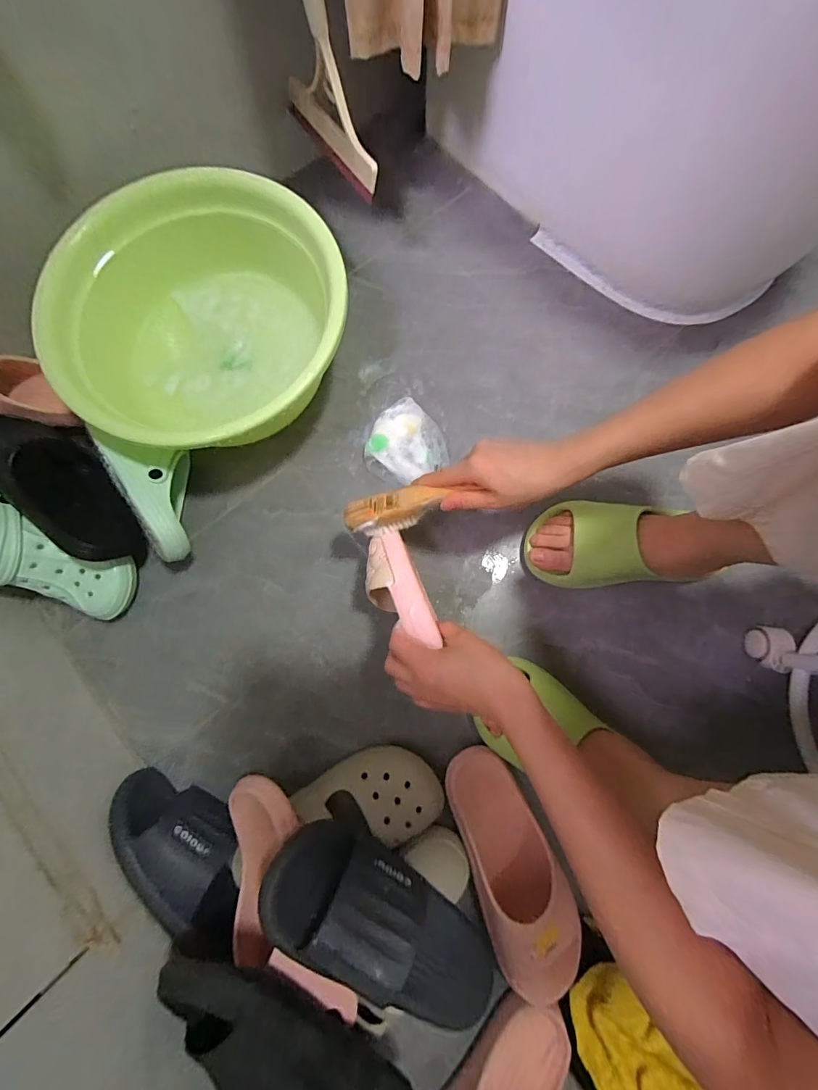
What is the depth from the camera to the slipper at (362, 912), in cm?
40.3
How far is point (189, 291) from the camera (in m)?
0.488
